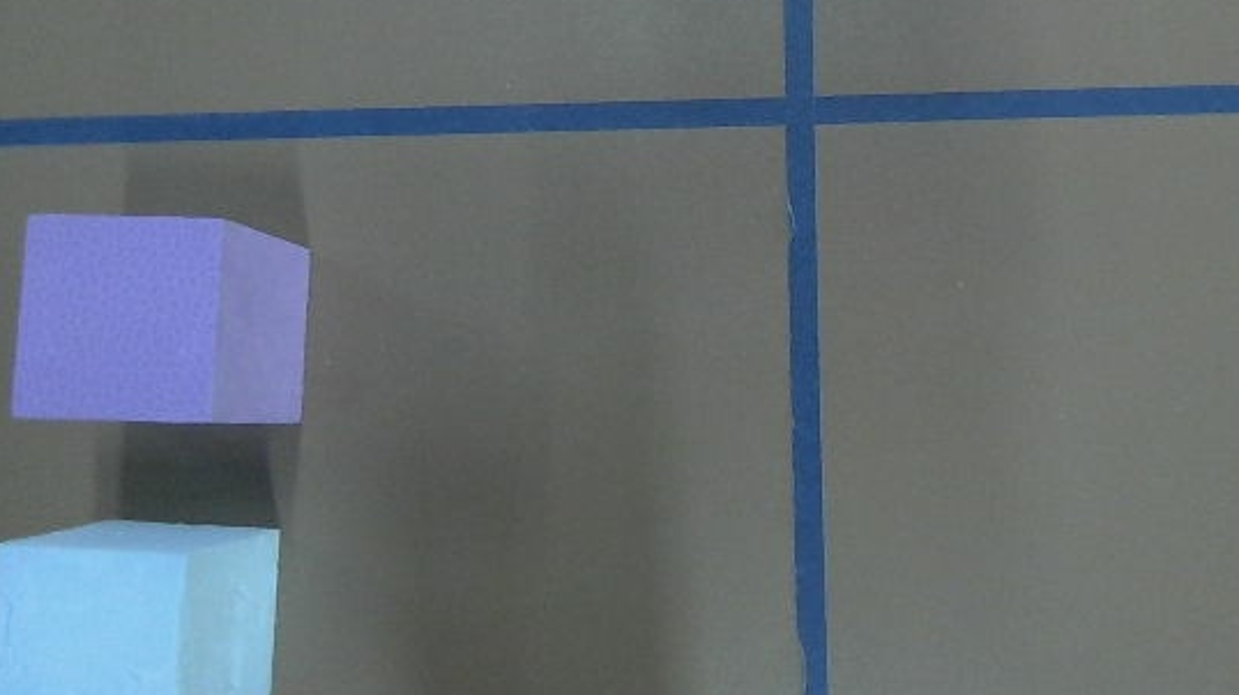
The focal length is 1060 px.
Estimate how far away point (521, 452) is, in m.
0.365
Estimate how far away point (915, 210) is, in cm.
36.7
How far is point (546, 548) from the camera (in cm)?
36.2
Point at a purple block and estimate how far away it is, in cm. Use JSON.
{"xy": [157, 316], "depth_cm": 31.2}
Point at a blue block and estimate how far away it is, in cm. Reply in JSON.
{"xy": [132, 627], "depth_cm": 30.3}
